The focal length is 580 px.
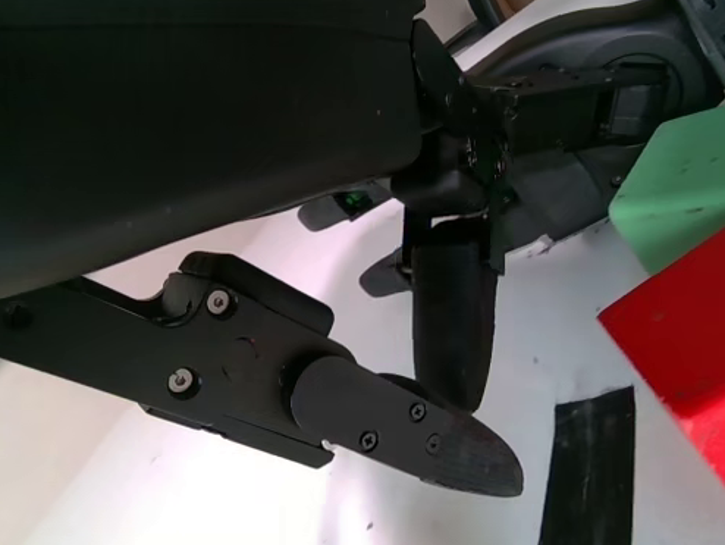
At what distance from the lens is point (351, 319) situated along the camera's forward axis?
0.351 meters

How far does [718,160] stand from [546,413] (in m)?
0.099

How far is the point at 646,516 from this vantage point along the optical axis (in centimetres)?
15.8

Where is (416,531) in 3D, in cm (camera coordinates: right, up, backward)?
(1.9, -9.4, -20.6)

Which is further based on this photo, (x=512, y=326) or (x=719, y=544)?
(x=512, y=326)

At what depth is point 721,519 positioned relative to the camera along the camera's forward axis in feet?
0.477

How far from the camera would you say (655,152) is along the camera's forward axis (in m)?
0.190

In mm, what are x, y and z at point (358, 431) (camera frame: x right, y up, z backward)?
(-1, -31, -112)

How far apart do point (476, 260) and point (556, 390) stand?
8.3 cm

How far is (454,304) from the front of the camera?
15.5cm

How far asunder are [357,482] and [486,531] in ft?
0.233

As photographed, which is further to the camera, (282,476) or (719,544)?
(282,476)

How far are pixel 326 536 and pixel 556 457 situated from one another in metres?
0.103

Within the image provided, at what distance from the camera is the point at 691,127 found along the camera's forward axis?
18.6 cm

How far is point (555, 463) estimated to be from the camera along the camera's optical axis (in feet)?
0.615

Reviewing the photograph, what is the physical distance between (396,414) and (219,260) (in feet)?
0.154

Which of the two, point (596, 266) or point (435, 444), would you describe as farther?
point (596, 266)

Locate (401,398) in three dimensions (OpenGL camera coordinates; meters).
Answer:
(0.008, -0.026, -0.116)

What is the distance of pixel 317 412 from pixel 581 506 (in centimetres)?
11.0

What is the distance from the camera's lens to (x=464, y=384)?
15.2 cm

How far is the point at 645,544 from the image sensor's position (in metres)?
0.153
